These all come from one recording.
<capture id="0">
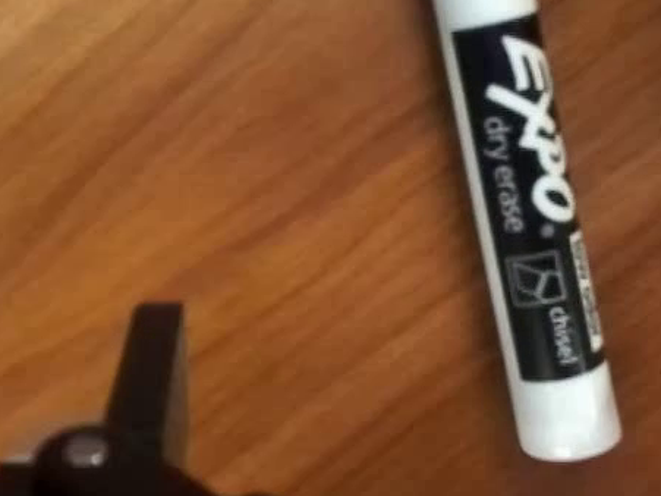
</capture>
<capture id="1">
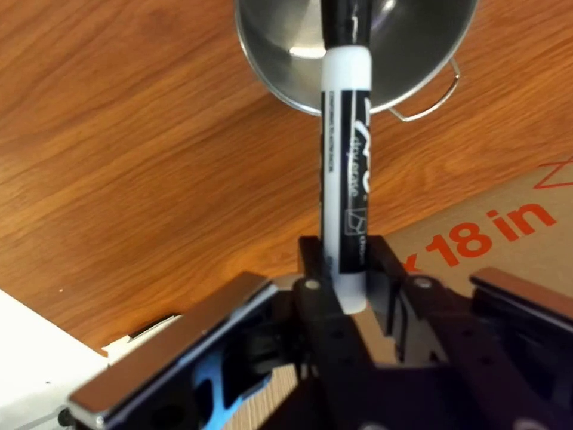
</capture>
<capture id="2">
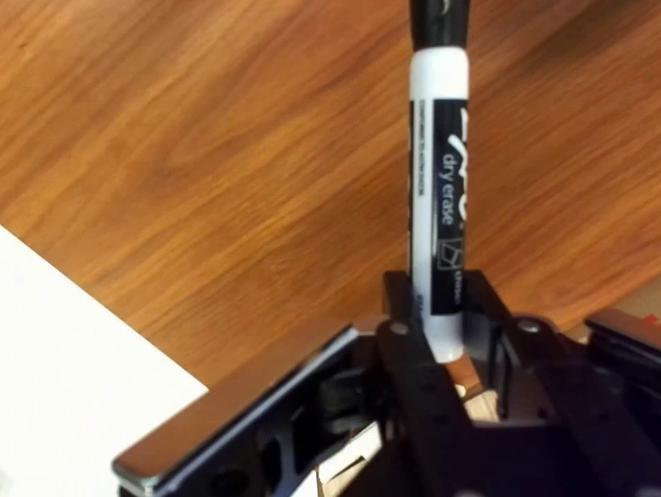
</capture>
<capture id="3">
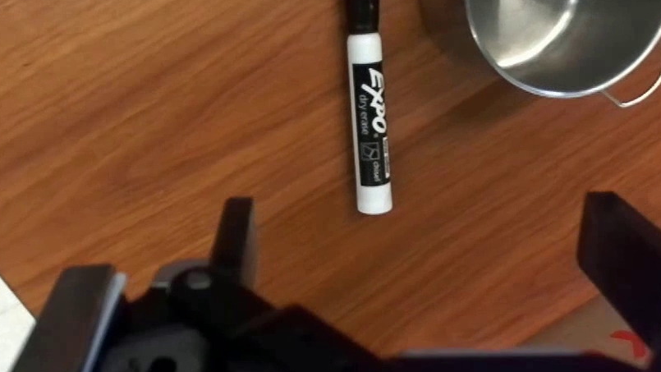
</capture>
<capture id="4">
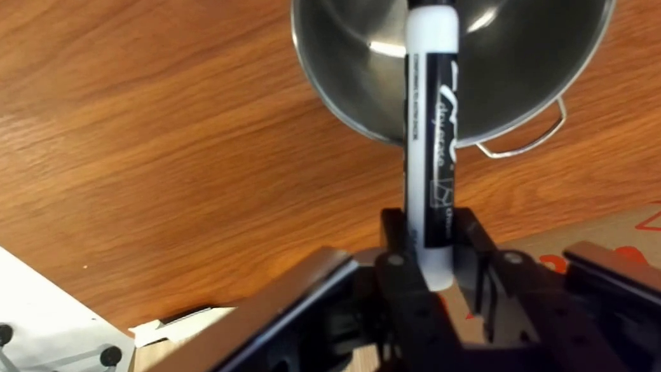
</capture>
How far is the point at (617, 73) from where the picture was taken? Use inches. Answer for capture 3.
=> ~10.2 inches
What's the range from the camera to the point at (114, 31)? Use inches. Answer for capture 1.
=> ~8.6 inches
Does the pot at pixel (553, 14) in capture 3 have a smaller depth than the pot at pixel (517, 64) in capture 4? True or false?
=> False
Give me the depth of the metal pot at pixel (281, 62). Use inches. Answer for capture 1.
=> ~8.6 inches
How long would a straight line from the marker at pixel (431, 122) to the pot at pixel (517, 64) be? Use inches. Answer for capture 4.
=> ~2.1 inches
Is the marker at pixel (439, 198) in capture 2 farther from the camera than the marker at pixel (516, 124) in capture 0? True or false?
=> False
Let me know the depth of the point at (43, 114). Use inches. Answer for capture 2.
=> ~8.7 inches
